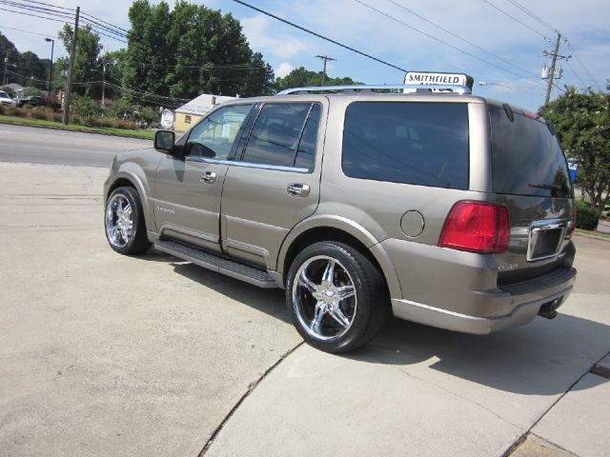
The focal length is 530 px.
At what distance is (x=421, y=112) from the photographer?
11.8 ft

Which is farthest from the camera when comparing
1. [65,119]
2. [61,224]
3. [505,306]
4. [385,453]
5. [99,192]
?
[65,119]

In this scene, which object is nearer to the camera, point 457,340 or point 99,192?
point 457,340

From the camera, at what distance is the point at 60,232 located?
6.60 metres

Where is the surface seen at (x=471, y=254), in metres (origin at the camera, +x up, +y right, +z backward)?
(-0.16, 1.00, -3.20)

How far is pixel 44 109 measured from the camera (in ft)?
128

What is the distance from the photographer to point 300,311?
406cm

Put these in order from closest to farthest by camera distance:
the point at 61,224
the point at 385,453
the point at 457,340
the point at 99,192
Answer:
the point at 385,453
the point at 457,340
the point at 61,224
the point at 99,192

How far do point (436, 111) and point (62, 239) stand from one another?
4760mm

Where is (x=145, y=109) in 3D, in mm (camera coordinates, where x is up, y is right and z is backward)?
(14387, -19201, -63750)

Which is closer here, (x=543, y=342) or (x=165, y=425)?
(x=165, y=425)

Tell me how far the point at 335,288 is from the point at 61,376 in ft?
6.11

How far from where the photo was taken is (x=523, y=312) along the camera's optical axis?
3482mm

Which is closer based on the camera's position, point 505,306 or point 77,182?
point 505,306

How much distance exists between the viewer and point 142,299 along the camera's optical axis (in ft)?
15.0

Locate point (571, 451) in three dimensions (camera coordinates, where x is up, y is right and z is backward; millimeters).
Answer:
(-1203, 1434, -2854)

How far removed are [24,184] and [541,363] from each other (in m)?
8.99

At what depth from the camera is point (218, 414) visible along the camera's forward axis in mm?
2959

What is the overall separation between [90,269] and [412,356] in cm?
325

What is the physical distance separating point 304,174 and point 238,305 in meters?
1.42

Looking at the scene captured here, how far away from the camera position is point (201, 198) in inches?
191

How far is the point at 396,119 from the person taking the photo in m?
3.71

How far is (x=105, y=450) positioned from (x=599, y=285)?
6.89 m
